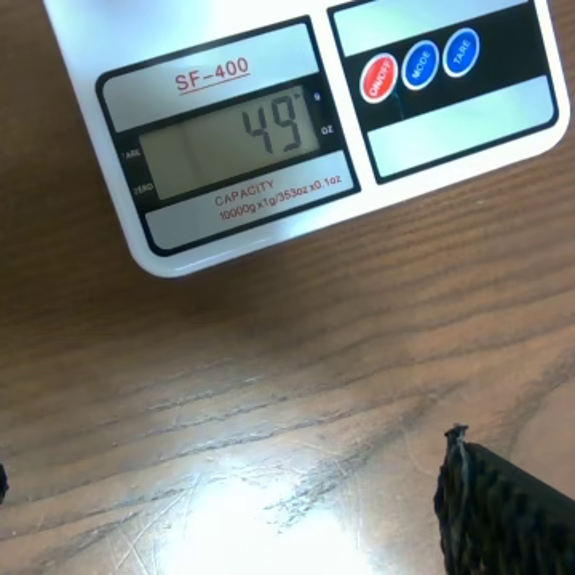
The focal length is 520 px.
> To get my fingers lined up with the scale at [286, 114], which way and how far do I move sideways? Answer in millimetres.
Right 19 mm
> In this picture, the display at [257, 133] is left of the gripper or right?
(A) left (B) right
(B)
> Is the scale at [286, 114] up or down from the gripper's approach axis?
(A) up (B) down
(A)
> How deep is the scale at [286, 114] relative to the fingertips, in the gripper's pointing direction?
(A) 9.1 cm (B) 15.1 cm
(A)
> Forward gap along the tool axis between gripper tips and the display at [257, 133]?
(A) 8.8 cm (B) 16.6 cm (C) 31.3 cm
(A)
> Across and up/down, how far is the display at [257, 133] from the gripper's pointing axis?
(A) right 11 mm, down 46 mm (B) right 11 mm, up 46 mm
(B)
